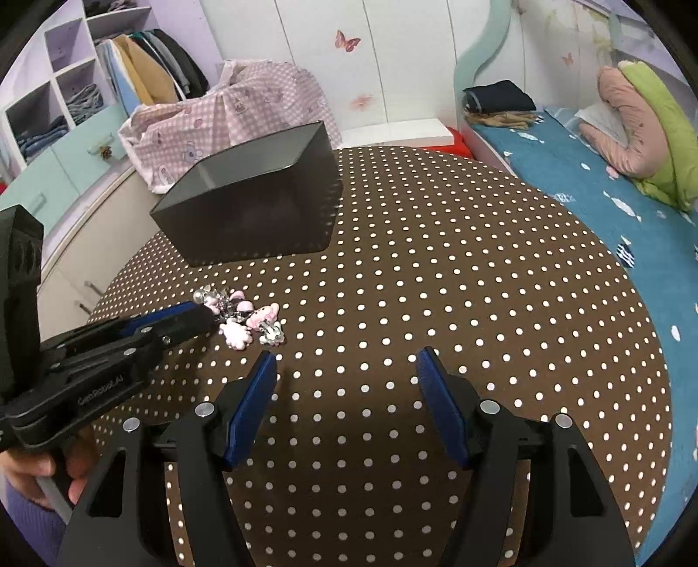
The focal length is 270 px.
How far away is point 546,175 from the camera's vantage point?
2.076ft

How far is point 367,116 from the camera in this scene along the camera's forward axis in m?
1.210

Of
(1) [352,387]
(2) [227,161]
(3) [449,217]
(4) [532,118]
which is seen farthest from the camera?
(4) [532,118]

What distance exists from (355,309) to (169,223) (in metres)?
0.166

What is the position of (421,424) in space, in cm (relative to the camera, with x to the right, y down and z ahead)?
(3.5, 6.0, 10.5)

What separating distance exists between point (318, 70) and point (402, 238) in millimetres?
1353

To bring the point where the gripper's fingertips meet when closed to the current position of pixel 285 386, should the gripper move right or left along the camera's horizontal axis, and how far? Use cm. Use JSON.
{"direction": "left", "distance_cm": 3.1}

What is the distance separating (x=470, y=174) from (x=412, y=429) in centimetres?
21.8

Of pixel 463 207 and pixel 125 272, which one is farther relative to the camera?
pixel 125 272

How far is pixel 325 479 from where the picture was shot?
9.9cm

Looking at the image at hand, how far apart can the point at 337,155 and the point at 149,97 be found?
102.2 centimetres

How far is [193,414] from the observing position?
6.7 cm

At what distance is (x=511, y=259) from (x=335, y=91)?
1387mm

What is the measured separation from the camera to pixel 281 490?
3.86 inches

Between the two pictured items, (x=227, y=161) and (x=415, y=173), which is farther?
(x=415, y=173)

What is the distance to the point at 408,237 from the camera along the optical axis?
0.180m

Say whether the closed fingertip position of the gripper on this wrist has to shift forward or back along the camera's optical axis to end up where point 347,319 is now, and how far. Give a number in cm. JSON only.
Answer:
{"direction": "forward", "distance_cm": 2.1}

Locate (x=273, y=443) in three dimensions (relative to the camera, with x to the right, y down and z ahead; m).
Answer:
(-0.034, 0.076, 0.114)

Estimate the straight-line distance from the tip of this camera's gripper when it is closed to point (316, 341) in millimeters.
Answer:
25

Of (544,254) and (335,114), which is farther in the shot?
(335,114)

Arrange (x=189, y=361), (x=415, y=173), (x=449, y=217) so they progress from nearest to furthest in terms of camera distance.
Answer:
(x=189, y=361) → (x=449, y=217) → (x=415, y=173)

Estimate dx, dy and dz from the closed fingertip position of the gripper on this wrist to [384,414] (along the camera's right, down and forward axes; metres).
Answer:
(0.018, 0.020, -0.016)

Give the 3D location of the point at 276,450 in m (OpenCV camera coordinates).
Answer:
(-0.032, 0.078, 0.112)

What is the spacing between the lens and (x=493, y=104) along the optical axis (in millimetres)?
836

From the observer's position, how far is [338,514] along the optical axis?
0.086 metres

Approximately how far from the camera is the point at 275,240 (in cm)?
18.8

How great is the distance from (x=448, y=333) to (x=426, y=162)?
189 mm
